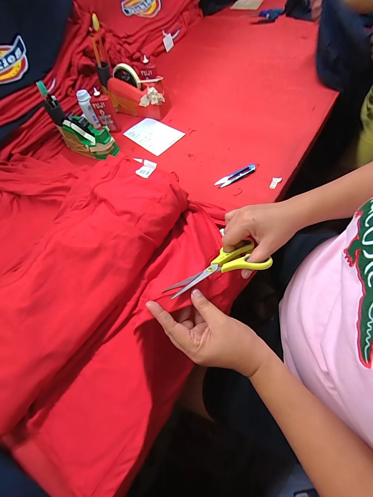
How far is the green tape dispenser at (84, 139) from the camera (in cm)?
63.3
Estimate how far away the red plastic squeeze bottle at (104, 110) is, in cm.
65.6
